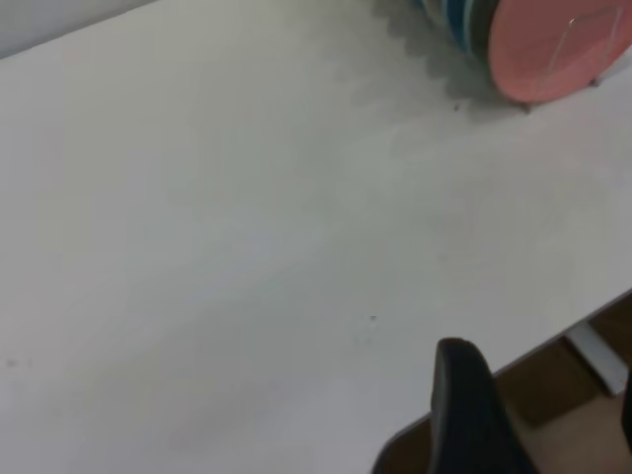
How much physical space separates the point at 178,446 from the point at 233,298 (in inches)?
4.40

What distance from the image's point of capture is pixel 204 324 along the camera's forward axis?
44.5 centimetres

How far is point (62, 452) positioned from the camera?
15.48 inches

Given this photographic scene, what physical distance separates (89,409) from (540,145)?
0.41 metres

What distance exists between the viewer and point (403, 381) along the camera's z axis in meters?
0.42

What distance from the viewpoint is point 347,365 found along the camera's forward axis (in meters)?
0.43

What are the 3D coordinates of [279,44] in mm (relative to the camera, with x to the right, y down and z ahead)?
(-43, -200, 613)

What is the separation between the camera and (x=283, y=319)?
1.473 ft

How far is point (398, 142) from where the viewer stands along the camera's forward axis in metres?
0.54

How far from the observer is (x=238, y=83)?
1.909 ft

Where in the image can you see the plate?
[554, 48]

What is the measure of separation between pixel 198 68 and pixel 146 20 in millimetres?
98

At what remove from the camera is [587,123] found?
1.756 ft

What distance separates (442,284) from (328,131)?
0.18 metres

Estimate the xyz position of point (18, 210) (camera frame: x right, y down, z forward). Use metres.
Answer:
(-0.246, -0.026, 0.494)
